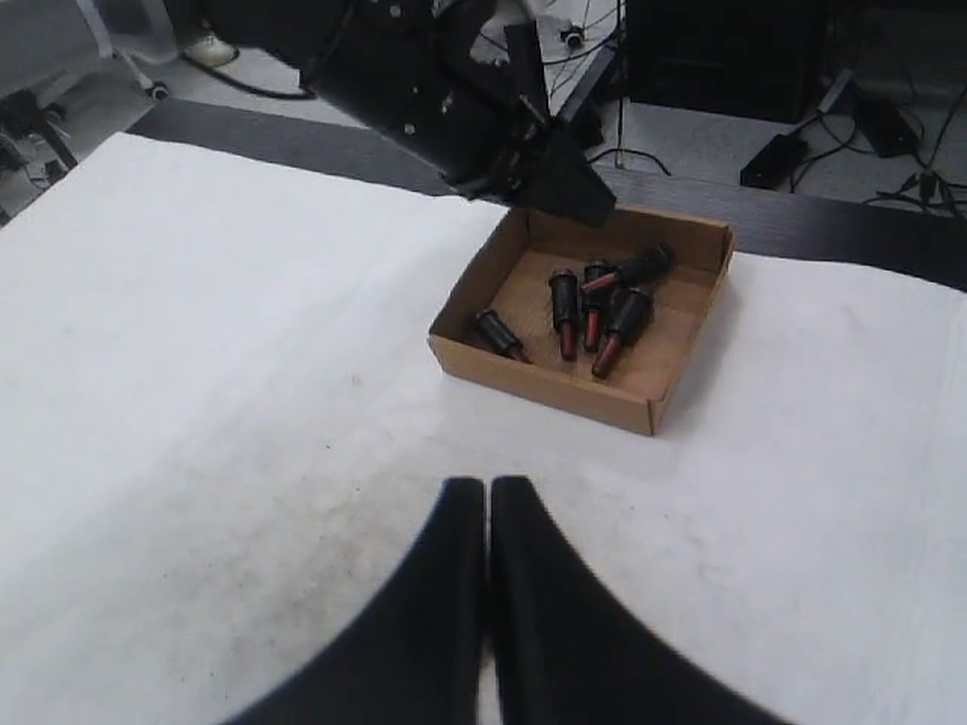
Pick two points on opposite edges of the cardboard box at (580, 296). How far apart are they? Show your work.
Actual size ≈ 16.2 cm
Edge pixels: (472, 262), (697, 334)
Size in the image = √((697 - 472)² + (334 - 262)²) = 236 px
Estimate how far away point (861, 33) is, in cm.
173.7
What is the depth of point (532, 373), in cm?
45.0
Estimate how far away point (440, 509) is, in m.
0.104
